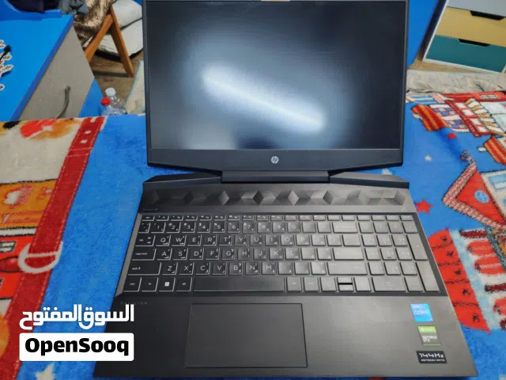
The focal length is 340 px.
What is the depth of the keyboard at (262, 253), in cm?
39.8
